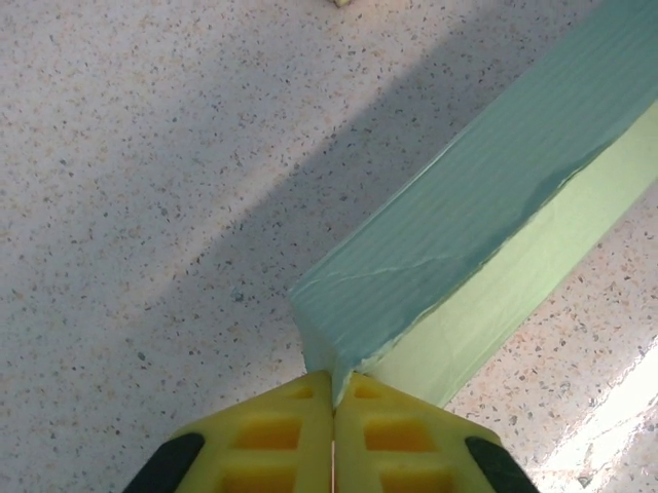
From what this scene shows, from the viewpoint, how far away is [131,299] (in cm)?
23.3

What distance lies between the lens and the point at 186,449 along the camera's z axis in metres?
0.059

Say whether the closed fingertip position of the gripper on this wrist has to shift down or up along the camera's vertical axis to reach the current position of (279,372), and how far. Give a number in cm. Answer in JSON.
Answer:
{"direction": "down", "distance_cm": 3.3}

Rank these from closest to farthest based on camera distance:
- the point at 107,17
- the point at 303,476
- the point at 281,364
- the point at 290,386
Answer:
the point at 303,476 → the point at 290,386 → the point at 281,364 → the point at 107,17

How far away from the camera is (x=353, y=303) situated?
9.5 cm

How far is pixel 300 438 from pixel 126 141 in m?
0.254

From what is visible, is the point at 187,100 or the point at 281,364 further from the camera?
the point at 187,100

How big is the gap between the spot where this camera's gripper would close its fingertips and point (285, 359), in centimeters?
12.6

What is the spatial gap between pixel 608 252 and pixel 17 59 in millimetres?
405

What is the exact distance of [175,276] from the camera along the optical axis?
23.3 centimetres

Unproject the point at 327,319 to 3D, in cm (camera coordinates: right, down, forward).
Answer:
(0.0, 1.7, 9.3)

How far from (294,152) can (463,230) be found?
159 mm

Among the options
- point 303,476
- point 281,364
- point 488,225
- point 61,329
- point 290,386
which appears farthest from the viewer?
point 61,329

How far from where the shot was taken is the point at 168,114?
26.0cm

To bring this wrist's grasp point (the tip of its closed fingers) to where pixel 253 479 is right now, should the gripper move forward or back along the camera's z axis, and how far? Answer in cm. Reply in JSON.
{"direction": "back", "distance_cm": 3.5}

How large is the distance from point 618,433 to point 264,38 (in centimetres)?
29.9

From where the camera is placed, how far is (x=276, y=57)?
260 mm

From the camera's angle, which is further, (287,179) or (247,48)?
(247,48)

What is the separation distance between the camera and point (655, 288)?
199 millimetres

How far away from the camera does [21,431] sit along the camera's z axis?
22.3cm

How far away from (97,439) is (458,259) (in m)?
0.223

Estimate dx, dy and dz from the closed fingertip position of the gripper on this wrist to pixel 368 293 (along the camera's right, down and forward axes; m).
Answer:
(0.008, -0.023, 0.004)

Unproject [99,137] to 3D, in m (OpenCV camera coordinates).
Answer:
(-0.152, -0.072, 0.263)

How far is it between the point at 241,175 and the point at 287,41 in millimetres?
97

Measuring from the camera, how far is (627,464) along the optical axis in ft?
0.599

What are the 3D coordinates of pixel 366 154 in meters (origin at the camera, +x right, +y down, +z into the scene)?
(0.022, -0.054, 0.236)

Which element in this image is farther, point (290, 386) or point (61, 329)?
point (61, 329)
